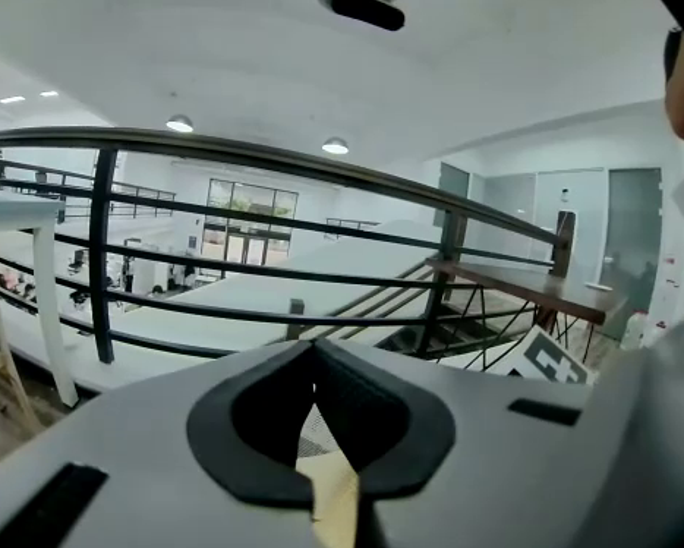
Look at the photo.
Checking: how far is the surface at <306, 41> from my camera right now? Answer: 2.2 metres
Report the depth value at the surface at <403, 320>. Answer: 1.0 metres
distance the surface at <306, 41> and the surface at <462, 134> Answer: 2.7 metres
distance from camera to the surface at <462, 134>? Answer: 2.5 metres
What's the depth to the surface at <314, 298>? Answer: 2.4 metres
